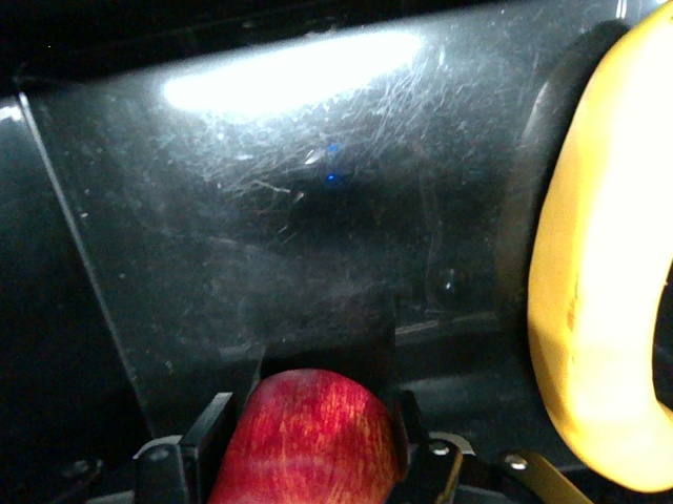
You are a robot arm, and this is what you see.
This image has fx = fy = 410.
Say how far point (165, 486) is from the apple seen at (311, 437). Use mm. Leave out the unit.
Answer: 45
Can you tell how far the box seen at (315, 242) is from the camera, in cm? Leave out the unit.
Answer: 16.6
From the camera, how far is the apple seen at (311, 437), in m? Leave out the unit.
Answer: 0.124
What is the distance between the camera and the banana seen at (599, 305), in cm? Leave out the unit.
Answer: 13.2
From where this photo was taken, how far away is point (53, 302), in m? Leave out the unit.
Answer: 0.151
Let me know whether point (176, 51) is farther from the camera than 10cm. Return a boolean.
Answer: True
